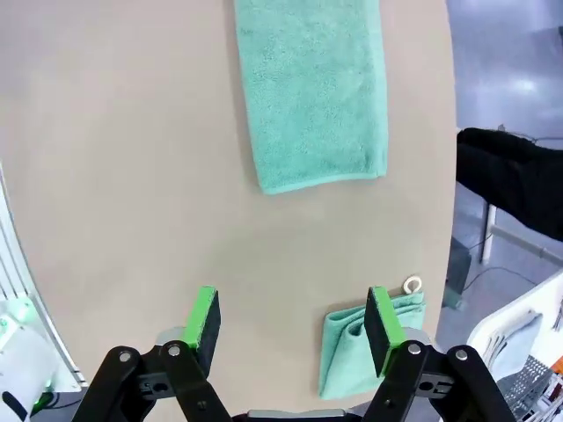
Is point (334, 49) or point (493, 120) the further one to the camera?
point (493, 120)

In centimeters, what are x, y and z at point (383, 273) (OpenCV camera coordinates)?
(14.6, 7.9, 44.0)

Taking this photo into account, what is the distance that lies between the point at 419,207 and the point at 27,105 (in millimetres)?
513

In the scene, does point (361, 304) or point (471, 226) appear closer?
point (361, 304)

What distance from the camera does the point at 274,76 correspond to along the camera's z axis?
31.8cm

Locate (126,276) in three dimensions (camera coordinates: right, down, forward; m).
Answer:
(-0.185, 0.068, 0.343)

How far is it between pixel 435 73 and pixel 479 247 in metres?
1.764

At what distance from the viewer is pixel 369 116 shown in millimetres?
360

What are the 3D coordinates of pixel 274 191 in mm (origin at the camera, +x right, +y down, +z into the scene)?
(-8, -30, 350)

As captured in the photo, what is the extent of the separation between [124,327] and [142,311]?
0.127ft

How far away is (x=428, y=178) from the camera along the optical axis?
0.412m

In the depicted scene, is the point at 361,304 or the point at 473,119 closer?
the point at 361,304

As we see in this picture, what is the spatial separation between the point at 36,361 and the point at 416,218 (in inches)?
27.46

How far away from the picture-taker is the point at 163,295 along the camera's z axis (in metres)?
0.362

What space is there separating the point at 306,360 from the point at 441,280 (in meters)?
0.256

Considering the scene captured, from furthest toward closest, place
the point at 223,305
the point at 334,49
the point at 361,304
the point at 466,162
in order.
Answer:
the point at 466,162
the point at 361,304
the point at 223,305
the point at 334,49

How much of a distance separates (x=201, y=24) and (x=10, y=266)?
0.513 meters

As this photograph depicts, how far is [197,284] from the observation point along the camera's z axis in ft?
1.214

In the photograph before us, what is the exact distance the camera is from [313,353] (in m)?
0.452

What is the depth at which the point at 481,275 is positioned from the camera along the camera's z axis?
5.988 feet

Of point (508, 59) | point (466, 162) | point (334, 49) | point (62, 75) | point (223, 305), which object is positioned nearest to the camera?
point (62, 75)

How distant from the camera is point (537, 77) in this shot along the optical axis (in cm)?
152.1

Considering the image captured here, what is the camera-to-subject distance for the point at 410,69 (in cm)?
35.6
